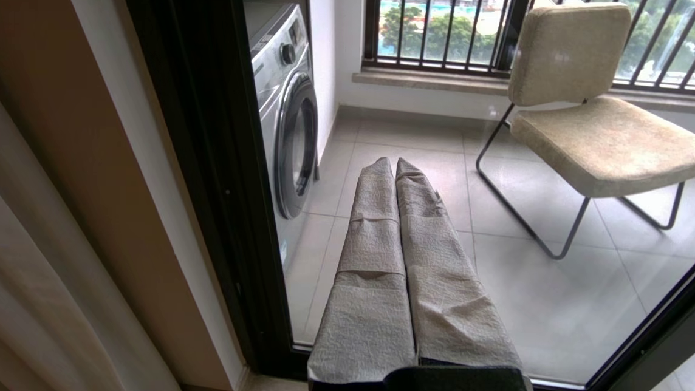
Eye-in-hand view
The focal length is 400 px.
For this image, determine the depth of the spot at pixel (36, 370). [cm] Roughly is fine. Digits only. 69
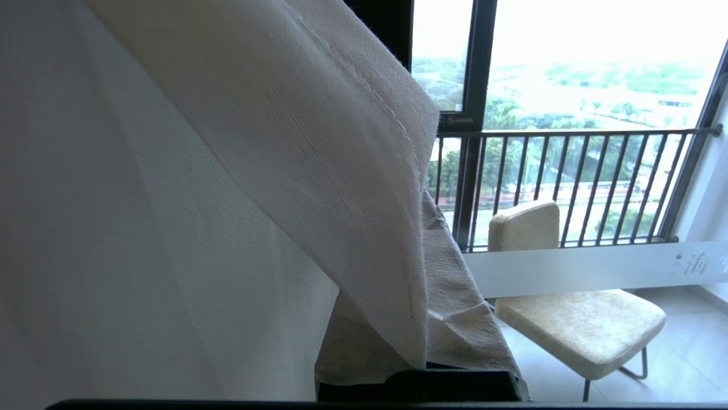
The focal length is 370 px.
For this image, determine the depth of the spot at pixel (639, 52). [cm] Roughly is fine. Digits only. 183
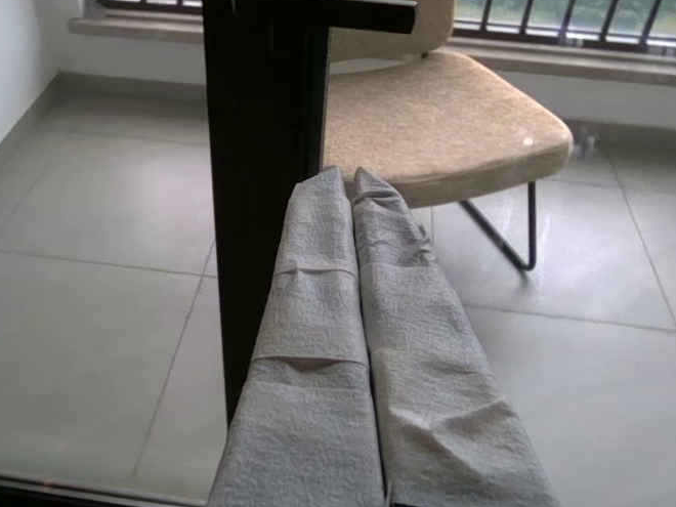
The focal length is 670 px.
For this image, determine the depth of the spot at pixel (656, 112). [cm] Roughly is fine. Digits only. 203
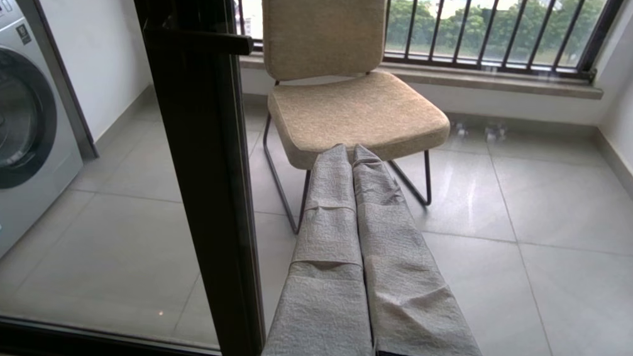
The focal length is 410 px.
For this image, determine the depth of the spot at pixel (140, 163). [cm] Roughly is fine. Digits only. 179
